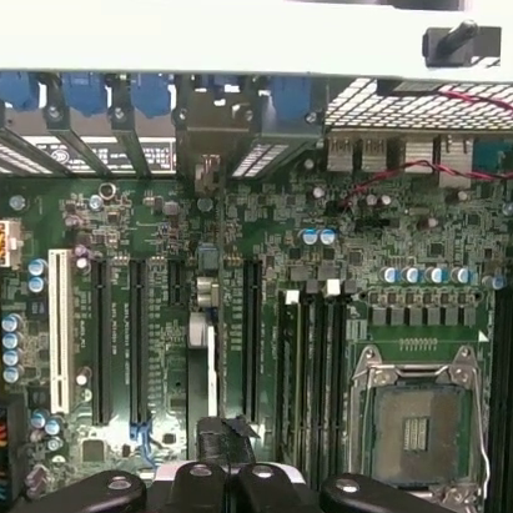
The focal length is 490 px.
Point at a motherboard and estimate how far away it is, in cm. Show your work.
Location: (323, 318)
Endpoints: (4, 341), (494, 328)
Span in the image = √((494 − 4)² + (341 − 328)²) = 490 px
True span ≈ 27.2 cm
Depth = focal length × true span ÷ span in the image = 490 × 27.2 ÷ 490 = 27.2 cm
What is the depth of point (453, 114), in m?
0.20
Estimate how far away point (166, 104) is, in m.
0.15
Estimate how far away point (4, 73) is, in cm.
13.8
